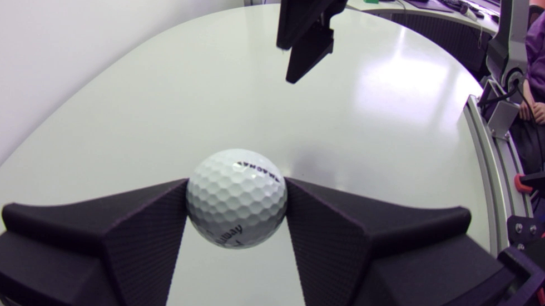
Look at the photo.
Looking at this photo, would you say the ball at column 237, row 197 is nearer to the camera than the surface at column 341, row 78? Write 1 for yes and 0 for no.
1

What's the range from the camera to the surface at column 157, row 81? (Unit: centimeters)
About 49.0cm

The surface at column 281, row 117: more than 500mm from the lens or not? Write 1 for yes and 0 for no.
0

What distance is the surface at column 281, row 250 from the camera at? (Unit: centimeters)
About 26.3cm

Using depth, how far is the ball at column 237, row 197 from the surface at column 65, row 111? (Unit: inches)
About 22.2in

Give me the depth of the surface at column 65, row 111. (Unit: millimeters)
About 429mm

